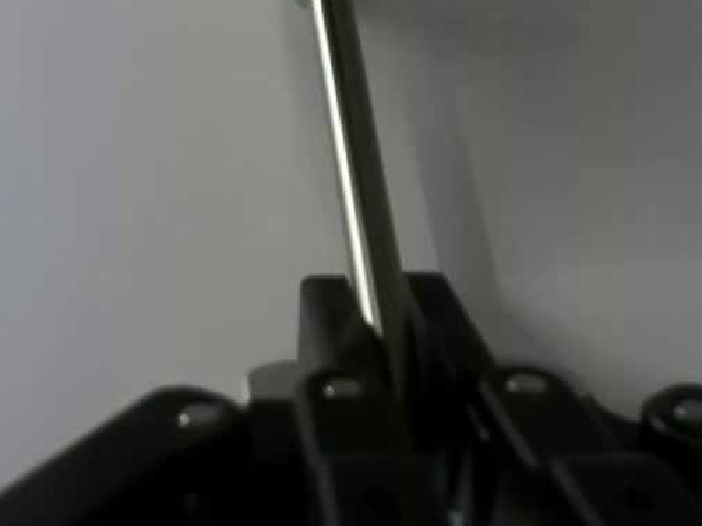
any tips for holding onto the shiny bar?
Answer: close the jaws squarely around it and keep a firm, steady grip, since smooth metal can slip.
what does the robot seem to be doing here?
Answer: gripping a bar, maybe to pull something open
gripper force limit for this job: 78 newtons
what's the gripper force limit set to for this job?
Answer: it's set to 78 newtons.
how far is the surface at (25,427) from the slim metal bar handle at (349,98) in real life
Answer in cm. Number only.
Answer: 7.6
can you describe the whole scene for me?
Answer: a black gripper with visible screws comes up from the bottom of the view, its jaws around a slim, shiny metal bar. the bar runs up to the top edge at a slight tilt. behind it is a plain grey-white surface with soft shadows, and the picture is a bit blurry.
